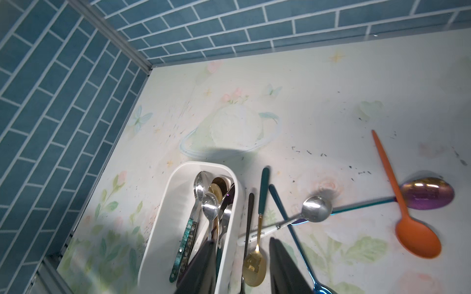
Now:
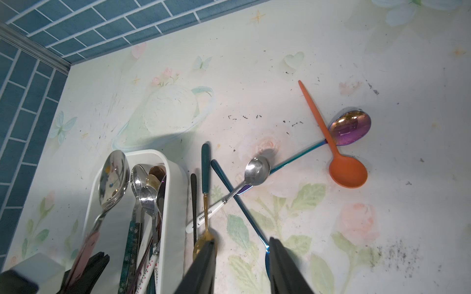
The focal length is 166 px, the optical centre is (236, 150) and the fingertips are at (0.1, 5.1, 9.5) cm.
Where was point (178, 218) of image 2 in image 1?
[235, 231]
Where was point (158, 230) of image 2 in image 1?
[212, 234]
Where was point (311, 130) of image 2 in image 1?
[379, 183]
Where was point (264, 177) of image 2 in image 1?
[324, 217]
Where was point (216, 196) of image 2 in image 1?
[270, 219]
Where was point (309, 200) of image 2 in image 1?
[367, 253]
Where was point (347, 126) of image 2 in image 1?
[425, 193]
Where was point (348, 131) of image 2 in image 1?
[425, 198]
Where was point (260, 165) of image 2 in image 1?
[321, 205]
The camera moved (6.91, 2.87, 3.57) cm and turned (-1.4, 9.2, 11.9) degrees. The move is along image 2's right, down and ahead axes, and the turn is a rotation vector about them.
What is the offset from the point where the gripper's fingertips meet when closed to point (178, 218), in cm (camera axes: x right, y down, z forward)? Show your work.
In image 1: (235, 231)
Lens distortion: small
Without the rotation = (235, 231) rotated by (1.4, -9.2, -11.9) degrees = (225, 228)
Shift in x = 225 - 178 = 47 px
Pixels from centre = 225 - 236 = -11 px
Depth = (focal length * move right - pixels from centre * move ahead) / shift = (166 * 6.91 - (-11) * 3.57) / 47 = (1147.06 - (-39.27)) / 47 = 1186.33 / 47 = 25.2 cm
Right of the camera ~ -9.0 cm
Down from the camera ~ 9.7 cm
Offset = (right, down, depth) - fingertips = (-9.0, 9.7, 25.2) - (0.1, 5.1, 9.5) = (-9.1, 4.6, 15.7) cm
Between the fingers? no
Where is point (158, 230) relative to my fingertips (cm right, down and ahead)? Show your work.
In image 1: (212, 234)
Lens distortion: small
Without the rotation = (212, 234) rotated by (1.4, -9.2, -11.9) degrees = (203, 237)
Shift in x = 203 - 158 = 45 px
Pixels from centre = 203 - 236 = -33 px
Depth = (focal length * move right - pixels from centre * move ahead) / shift = (166 * 6.91 - (-33) * 3.57) / 45 = (1147.06 - (-117.81)) / 45 = 1264.87 / 45 = 28.1 cm
Right of the camera ~ -13.5 cm
Down from the camera ~ 12.7 cm
Offset = (right, down, depth) - fingertips = (-13.5, 12.7, 28.1) - (0.1, 5.1, 9.5) = (-13.6, 7.6, 18.6) cm
Between the fingers? no
